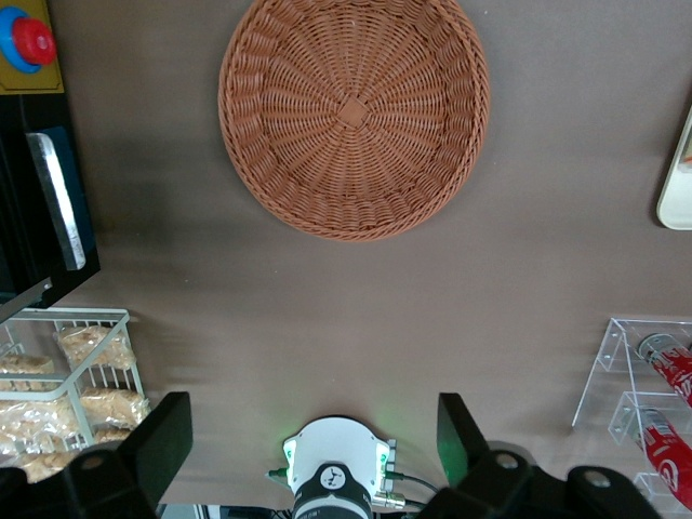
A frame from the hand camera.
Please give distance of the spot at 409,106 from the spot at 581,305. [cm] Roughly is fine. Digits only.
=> 39
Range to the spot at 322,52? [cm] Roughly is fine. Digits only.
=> 47
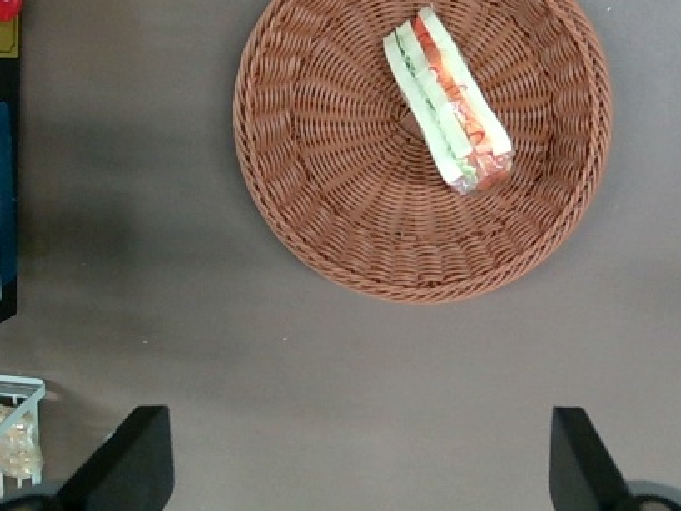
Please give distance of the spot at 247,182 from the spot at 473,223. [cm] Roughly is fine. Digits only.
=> 19
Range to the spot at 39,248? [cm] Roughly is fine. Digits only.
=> 63
